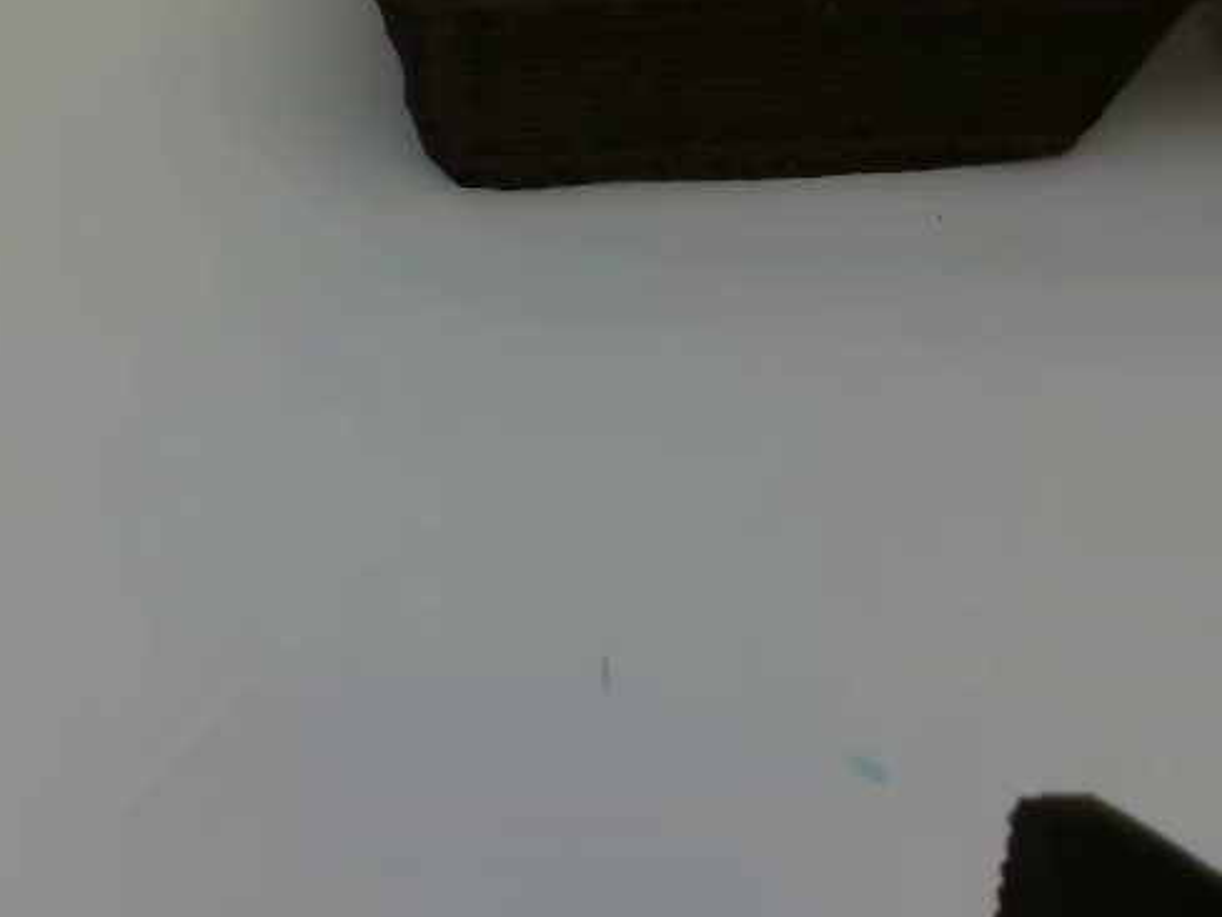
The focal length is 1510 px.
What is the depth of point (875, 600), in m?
0.471
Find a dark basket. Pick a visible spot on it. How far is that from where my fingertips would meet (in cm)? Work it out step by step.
Where the fingertips would meet: pixel (476, 856), depth ≈ 12.4 cm
Dark basket: pixel (747, 78), depth ≈ 53.2 cm
Ahead = object depth - fingertip depth = 53.2 - 12.4 = 40.8 cm
Right of the fingertips ≈ 10.6 cm
Down from the fingertips ≈ -17.2 cm
Total distance = √(ahead² + right² + down²) = √(40.8² + 10.6² + (-17.2)²) = 45.5 cm
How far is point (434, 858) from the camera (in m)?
0.418
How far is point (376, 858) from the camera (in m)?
0.417
